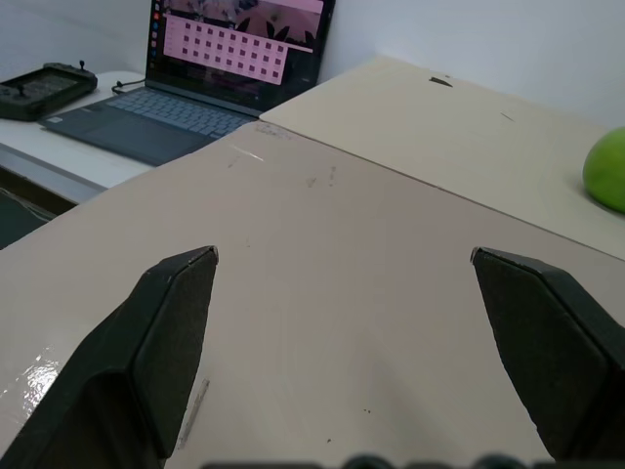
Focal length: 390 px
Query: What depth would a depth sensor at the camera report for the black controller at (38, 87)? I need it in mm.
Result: ~558 mm
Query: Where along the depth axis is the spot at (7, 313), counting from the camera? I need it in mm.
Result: ~144 mm
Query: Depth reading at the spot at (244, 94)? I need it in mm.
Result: ~703 mm
